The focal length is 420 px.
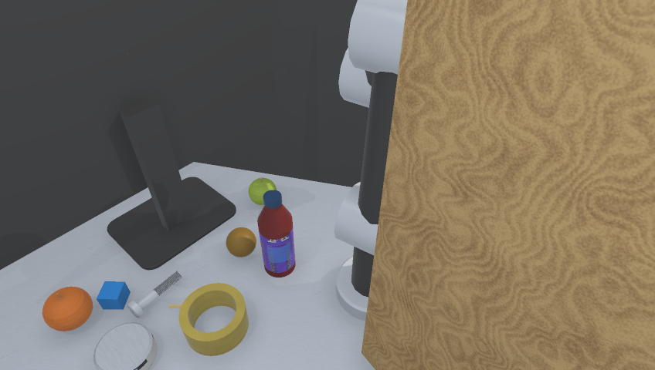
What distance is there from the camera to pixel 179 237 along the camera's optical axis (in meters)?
0.838

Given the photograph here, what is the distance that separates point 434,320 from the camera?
0.457 metres

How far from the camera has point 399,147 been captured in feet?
1.263

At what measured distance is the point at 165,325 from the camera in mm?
708

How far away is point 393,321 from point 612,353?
27.9cm

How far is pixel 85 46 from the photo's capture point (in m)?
0.596

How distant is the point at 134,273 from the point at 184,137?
0.269 m

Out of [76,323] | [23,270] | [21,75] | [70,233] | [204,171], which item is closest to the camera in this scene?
[21,75]

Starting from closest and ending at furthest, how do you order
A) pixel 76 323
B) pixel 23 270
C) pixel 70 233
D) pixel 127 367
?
pixel 127 367, pixel 76 323, pixel 23 270, pixel 70 233

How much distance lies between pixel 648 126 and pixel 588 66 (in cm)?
4.3

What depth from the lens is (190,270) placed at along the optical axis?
0.792 metres

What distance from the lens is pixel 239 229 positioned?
79.3 centimetres

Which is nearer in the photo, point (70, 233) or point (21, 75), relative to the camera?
point (21, 75)

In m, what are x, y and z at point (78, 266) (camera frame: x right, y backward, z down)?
(-0.467, -0.796, 0.153)

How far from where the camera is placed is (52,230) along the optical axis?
0.685m

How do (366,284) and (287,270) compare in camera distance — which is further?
(287,270)

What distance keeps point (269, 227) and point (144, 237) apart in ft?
0.994

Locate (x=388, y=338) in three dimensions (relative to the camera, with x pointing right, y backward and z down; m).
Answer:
(0.082, -0.572, 0.208)

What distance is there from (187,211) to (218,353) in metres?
0.307

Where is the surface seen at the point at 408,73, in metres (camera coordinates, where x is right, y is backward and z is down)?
(0.065, -0.337, -0.089)

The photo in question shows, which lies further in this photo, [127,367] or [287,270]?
[287,270]

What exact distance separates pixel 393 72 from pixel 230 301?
0.474 meters

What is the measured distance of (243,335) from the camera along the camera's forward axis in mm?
690
